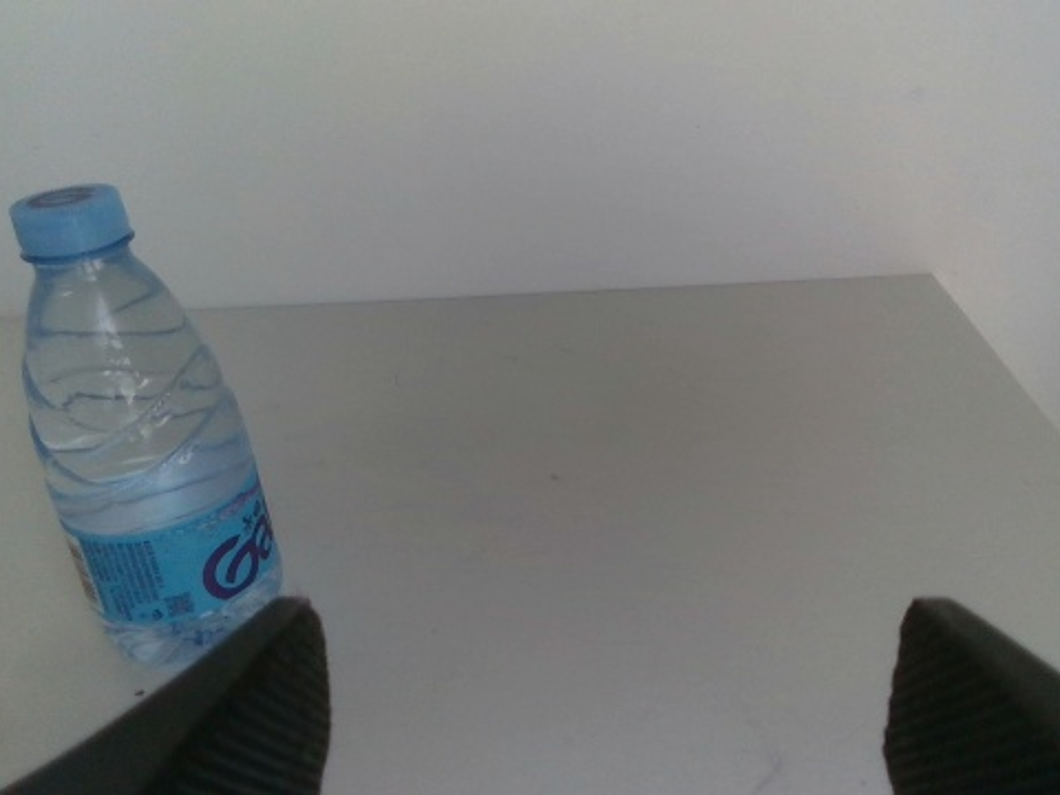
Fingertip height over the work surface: 16.7 centimetres
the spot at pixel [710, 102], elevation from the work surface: 11.8 centimetres
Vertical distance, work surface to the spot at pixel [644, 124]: 10.7 centimetres
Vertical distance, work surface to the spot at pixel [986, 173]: 6.8 centimetres
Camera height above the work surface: 25.2 centimetres
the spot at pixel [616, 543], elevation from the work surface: 0.0 centimetres
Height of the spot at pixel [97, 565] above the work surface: 5.2 centimetres
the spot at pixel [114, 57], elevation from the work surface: 15.5 centimetres
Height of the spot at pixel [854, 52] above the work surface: 14.3 centimetres
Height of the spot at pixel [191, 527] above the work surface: 6.2 centimetres
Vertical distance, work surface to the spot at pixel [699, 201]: 5.7 centimetres
